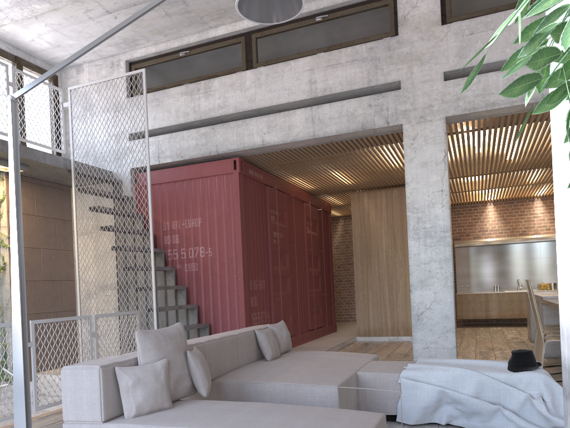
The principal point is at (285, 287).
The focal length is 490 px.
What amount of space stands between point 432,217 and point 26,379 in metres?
4.80

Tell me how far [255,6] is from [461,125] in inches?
165

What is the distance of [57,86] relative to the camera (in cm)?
828

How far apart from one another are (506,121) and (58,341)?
7.39 metres

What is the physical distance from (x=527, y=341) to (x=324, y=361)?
6.06 metres

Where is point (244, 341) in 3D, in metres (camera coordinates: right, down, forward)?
(-0.40, 0.54, 4.88)

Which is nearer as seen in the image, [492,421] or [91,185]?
[492,421]

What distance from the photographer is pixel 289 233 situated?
9.20 meters

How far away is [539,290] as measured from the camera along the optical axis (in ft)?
40.6

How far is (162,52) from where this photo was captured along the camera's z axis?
7653mm

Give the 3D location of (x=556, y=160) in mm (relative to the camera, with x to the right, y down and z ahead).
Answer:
(765, -356, 1373)

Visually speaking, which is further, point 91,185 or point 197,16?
point 91,185

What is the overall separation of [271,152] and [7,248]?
410 cm

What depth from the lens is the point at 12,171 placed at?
358 cm

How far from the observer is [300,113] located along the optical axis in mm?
6776

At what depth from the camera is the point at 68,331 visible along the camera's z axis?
8.03 metres

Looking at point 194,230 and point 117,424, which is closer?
point 117,424

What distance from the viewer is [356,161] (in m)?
8.20

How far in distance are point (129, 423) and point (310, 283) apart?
741 centimetres

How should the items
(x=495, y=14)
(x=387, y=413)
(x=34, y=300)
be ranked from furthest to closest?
1. (x=34, y=300)
2. (x=495, y=14)
3. (x=387, y=413)

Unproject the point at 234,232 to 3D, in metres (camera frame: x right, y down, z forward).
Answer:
(-0.77, -0.83, 7.34)

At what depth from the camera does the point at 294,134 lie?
22.4ft

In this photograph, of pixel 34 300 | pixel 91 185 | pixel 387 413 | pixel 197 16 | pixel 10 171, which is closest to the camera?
pixel 10 171
